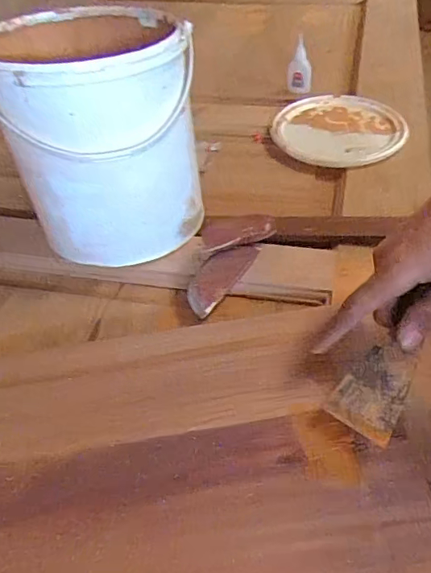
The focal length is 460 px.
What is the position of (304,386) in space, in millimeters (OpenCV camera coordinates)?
(68, 77, 347)

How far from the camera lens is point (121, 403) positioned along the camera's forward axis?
35.8 centimetres

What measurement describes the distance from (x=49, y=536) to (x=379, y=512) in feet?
0.696

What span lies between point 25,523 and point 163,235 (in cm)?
27.9

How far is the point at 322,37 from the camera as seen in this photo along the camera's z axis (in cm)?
108.4

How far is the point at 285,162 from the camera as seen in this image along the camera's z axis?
59.5 cm

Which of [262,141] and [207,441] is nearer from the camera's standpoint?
[207,441]

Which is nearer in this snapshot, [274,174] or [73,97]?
[73,97]

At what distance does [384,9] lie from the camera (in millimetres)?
999

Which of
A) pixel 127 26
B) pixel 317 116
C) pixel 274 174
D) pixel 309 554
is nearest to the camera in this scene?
pixel 309 554

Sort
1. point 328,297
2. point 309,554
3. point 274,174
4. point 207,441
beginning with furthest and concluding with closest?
1. point 274,174
2. point 328,297
3. point 207,441
4. point 309,554

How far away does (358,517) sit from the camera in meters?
0.277

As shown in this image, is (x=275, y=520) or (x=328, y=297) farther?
(x=328, y=297)

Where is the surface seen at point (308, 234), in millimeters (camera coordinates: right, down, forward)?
(99, -54, 485)

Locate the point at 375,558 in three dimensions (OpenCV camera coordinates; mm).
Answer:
(96, 163, 260)

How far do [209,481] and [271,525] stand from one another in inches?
1.98

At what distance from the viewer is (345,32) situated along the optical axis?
1078mm

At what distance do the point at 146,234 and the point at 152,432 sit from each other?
0.206 metres

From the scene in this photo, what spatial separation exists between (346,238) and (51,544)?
370 mm

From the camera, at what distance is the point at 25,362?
405 millimetres

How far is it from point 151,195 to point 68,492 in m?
0.264

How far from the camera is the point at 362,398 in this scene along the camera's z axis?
1.017 ft

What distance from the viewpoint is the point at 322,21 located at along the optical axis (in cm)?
103.7
